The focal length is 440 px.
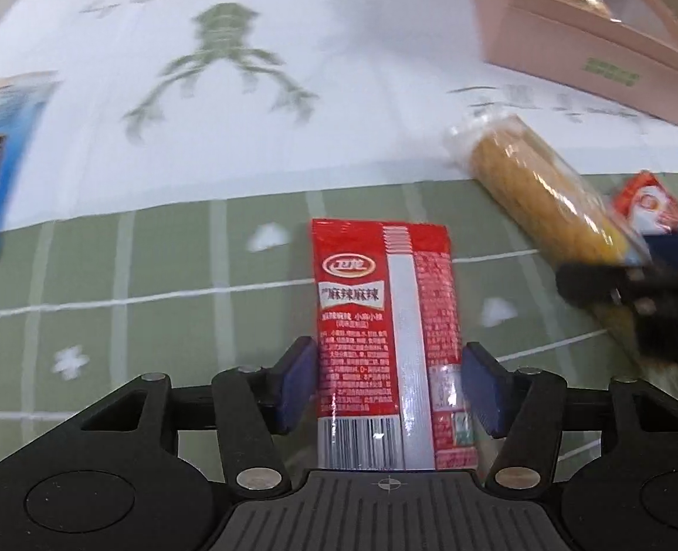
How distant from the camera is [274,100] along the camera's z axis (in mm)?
242

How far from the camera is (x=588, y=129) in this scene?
0.850 ft

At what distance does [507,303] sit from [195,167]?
16.7 cm

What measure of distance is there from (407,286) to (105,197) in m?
0.16

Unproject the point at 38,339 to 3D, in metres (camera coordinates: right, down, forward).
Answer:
(-0.136, 0.031, 0.162)

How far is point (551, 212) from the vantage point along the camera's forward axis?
17.5 cm

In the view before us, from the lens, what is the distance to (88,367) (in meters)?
0.16

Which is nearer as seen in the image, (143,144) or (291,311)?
(291,311)

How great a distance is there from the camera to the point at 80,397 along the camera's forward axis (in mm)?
154

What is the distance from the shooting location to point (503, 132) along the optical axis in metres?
0.19

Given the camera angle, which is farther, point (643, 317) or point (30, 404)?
point (30, 404)

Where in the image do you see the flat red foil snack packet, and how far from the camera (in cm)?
(387, 328), 14.8 cm

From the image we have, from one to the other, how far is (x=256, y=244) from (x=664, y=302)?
0.16 metres

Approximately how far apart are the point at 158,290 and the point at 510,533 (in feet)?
0.55

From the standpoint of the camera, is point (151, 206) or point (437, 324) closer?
point (437, 324)

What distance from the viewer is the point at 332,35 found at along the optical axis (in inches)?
11.09

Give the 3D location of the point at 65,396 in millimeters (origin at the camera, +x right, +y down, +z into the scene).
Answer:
(-115, 52, 153)

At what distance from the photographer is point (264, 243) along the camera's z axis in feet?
0.64
